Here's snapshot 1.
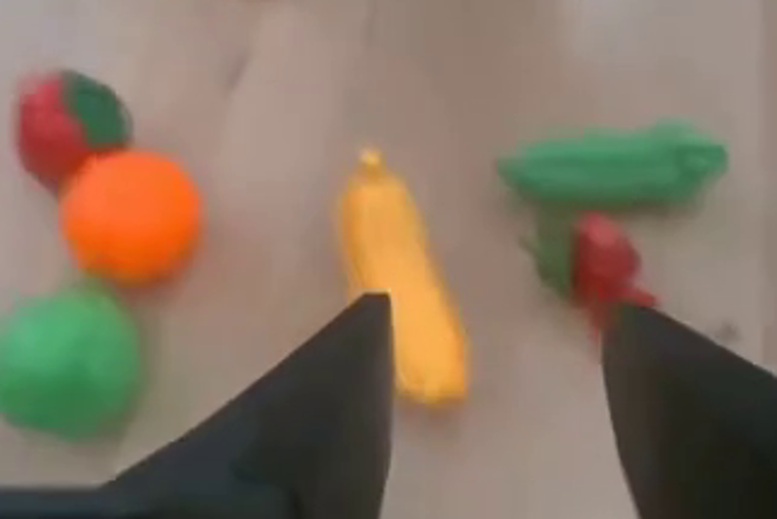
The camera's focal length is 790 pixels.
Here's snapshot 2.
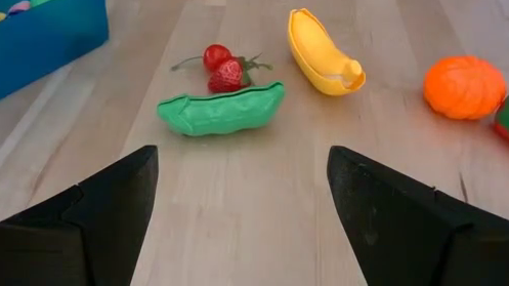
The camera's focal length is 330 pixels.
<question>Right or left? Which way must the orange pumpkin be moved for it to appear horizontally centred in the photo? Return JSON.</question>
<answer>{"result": "left"}</answer>
